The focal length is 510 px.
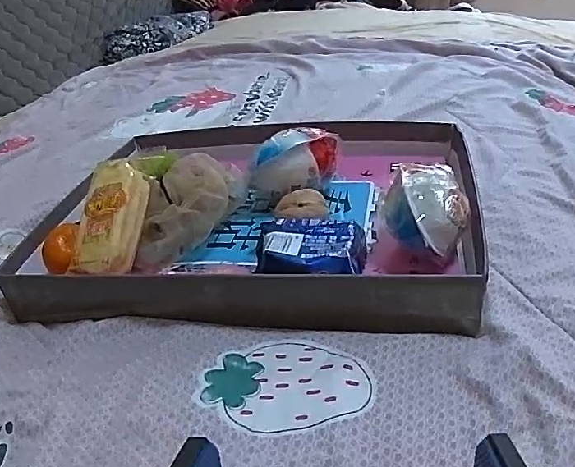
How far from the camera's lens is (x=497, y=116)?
1.641ft

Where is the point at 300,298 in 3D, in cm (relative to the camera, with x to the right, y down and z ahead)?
(0.6, 3.2, 24.8)

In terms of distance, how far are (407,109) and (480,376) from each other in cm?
38.6

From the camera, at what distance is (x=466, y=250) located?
0.921ft

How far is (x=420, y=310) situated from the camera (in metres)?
0.237

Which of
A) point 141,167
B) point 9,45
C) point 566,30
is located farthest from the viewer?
point 566,30

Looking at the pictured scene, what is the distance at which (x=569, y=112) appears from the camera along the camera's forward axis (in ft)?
1.641

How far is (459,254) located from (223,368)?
151mm

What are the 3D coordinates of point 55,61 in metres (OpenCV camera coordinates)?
(-0.580, -0.444, 1.114)

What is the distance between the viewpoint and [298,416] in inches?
7.72

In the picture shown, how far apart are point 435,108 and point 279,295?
367 mm

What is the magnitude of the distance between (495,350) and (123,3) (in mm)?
1534

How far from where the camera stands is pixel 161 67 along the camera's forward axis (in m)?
0.889

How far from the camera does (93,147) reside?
1.830ft

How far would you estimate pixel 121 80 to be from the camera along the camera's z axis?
2.751 ft

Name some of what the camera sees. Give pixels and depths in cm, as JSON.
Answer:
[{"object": "shallow grey tray", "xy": [240, 304], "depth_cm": 25.7}, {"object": "blue wrapper", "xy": [310, 246], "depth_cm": 27.2}]

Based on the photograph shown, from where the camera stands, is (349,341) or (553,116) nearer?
(349,341)

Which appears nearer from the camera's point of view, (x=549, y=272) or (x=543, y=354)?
(x=543, y=354)
